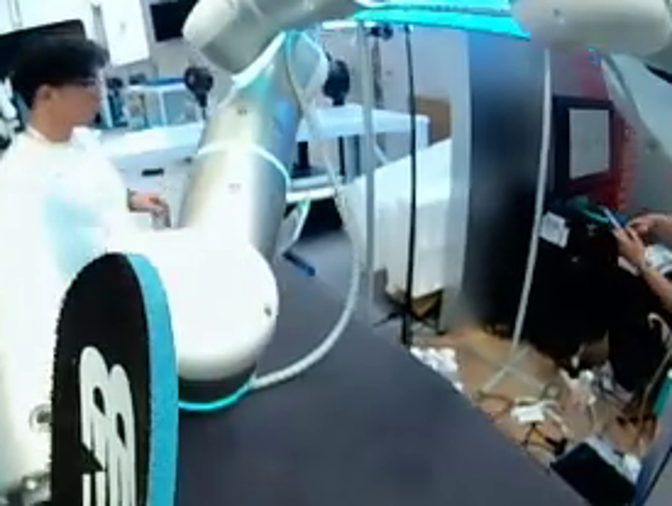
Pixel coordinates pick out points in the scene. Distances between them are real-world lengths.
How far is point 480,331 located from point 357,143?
1.319 meters

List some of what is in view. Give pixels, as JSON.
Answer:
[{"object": "insole", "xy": [108, 407]}]

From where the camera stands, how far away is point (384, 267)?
7.259 ft

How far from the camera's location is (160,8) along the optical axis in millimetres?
4968

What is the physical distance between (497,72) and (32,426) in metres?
1.884

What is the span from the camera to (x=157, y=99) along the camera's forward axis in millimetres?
5007

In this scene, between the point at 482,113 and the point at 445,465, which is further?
the point at 482,113

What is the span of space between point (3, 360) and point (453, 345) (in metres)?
2.001

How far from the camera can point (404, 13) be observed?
1.289 meters

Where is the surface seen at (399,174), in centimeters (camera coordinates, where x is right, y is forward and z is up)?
(28.0, 217.7, 33.0)

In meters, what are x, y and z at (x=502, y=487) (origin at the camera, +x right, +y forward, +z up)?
(0.173, 0.443, -0.205)

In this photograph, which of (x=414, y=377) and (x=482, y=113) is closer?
(x=414, y=377)

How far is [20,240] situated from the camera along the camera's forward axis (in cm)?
25.9

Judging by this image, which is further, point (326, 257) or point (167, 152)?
point (326, 257)

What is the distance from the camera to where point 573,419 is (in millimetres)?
1679

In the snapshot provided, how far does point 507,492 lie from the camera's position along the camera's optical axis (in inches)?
17.16

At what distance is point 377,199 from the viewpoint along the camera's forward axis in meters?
2.082

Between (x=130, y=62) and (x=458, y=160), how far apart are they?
4670 mm
